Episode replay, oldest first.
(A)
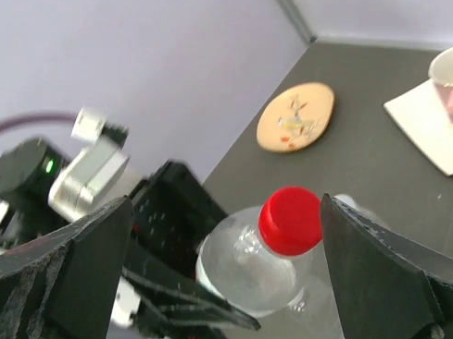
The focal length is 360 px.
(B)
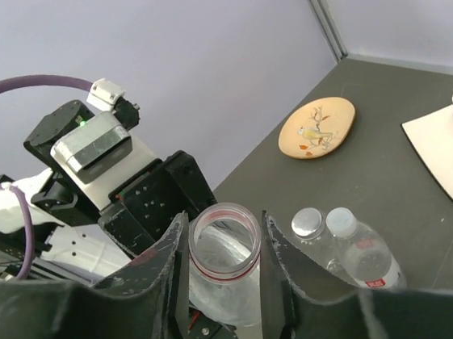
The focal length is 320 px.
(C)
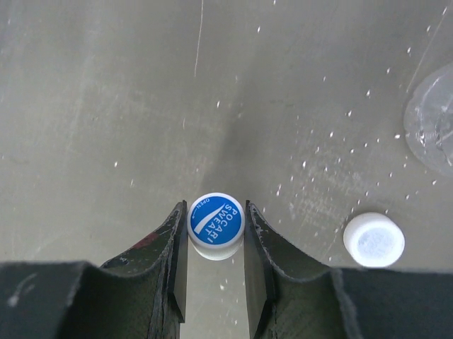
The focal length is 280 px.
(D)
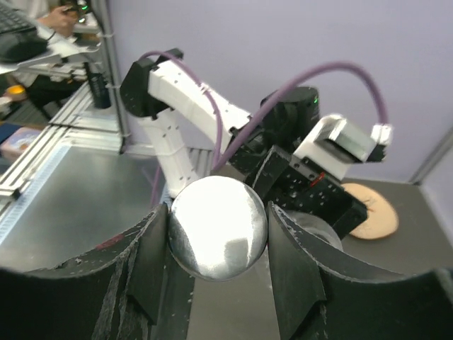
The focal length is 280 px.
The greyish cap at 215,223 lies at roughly 5 in from the camera.
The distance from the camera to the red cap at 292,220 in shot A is 7 in.
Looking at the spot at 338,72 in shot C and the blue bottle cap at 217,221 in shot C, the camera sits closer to the blue bottle cap at 217,221 in shot C.
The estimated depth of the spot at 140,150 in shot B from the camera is 10 in.
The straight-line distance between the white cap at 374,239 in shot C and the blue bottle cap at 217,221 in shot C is 4 in.
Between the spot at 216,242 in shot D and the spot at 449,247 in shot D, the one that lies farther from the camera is the spot at 449,247 in shot D.
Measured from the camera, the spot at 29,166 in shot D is 33 in away.
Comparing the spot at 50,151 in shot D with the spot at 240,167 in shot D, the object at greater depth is the spot at 50,151 in shot D.
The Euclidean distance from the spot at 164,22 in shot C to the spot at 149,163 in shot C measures 3 in.
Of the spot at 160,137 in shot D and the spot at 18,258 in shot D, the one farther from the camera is the spot at 18,258 in shot D.
